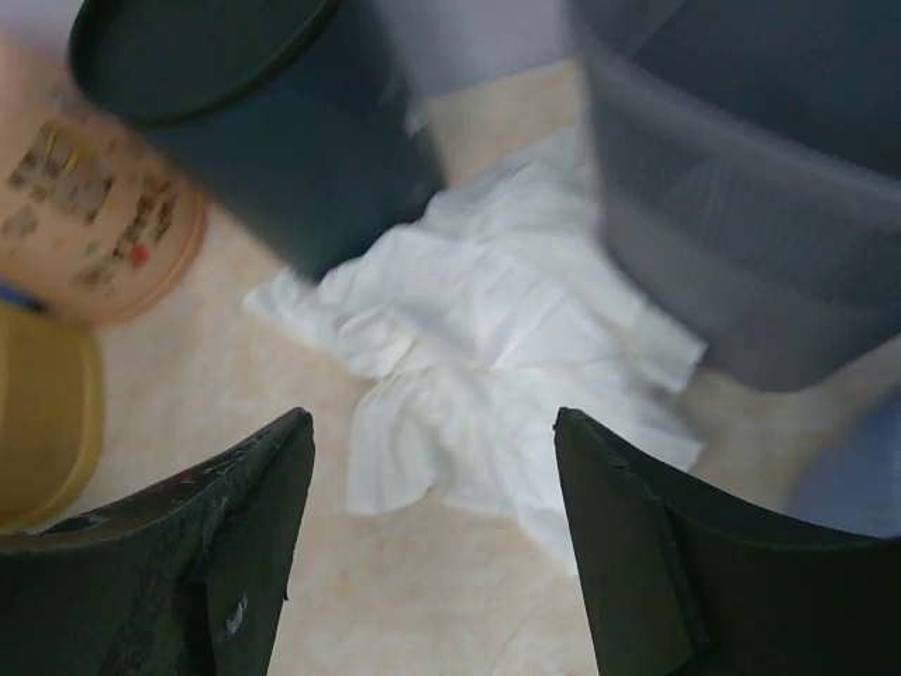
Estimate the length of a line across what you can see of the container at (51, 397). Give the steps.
Physical span ≈ 20.7 cm
Edges: (51, 320), (51, 516)
Apparent span = 516 - 320 = 196 px
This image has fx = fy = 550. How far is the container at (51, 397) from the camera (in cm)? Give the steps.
Distance from the camera = focal length * physical span / apparent span = 550 * 20.7 / 196 = 58.1 cm
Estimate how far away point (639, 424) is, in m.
0.417
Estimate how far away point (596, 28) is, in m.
0.279
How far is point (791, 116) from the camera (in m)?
0.443
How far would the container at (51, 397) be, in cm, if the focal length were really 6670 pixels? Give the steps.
Distance from the camera = focal length * physical span / apparent span = 6670 * 20.7 / 196 = 704.4 cm
